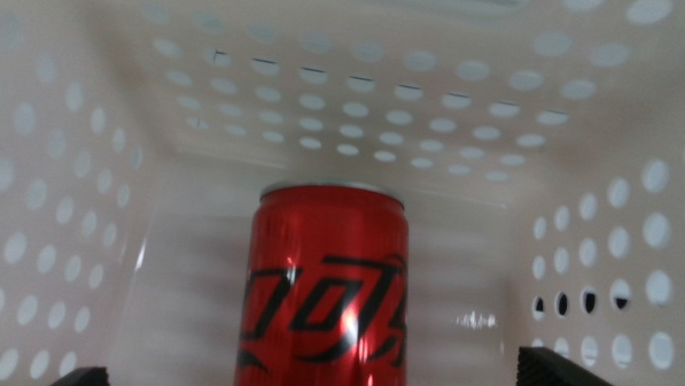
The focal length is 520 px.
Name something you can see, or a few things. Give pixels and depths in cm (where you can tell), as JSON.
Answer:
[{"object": "red aluminium soda can", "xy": [326, 293], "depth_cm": 15.7}, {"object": "white perforated plastic basket", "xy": [612, 275]}]

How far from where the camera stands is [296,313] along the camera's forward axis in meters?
0.157

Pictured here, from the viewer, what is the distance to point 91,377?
0.337ft

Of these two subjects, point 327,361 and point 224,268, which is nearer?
point 327,361

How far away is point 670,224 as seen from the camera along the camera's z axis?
15.5 centimetres

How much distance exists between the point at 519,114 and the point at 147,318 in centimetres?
15.6

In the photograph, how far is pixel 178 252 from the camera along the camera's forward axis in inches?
8.14

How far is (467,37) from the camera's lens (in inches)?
5.65

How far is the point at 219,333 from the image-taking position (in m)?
0.201

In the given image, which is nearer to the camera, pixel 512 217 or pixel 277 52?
pixel 277 52

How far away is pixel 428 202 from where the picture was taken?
215 millimetres

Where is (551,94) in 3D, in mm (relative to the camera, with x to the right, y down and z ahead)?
(65, -30, 162)

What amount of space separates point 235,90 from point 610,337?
0.484 ft

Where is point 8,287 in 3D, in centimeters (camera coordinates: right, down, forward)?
(-9.8, 2.8, 15.2)

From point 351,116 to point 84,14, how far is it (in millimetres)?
87

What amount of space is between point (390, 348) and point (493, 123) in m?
0.081

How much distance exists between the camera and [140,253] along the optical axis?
0.680ft
